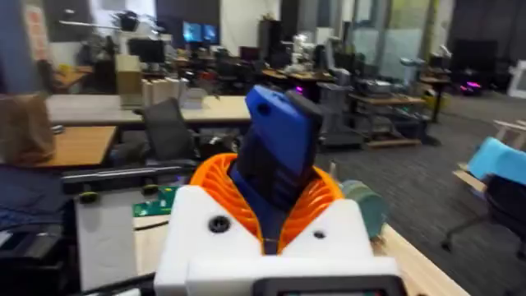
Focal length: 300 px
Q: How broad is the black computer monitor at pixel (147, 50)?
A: 37.9 cm
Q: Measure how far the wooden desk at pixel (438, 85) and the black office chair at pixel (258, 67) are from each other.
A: 336.1 cm
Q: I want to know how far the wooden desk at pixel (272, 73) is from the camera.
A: 563.9 cm
